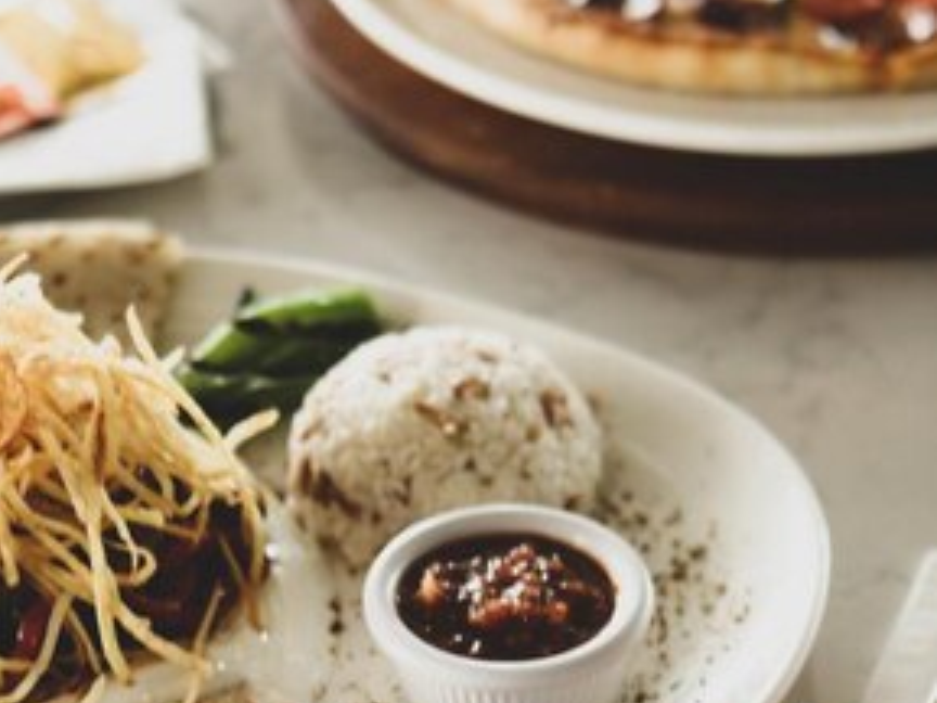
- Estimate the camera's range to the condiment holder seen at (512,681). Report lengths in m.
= 0.922
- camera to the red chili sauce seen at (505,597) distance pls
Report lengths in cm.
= 94.9
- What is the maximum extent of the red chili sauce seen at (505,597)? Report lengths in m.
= 0.055
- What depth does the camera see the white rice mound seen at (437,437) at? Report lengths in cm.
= 100.1
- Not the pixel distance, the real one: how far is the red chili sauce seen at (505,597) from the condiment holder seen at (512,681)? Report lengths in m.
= 0.033
